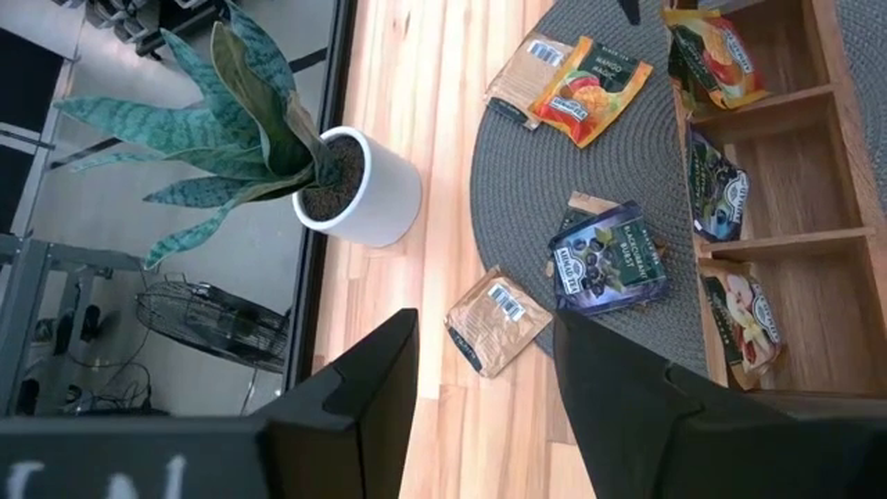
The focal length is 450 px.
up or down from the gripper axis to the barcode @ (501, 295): Down
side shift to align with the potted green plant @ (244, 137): Left 15.4 centimetres
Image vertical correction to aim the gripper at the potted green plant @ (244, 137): Up
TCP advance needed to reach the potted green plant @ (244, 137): 22.7 centimetres
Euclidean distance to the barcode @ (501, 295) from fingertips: 23.5 centimetres
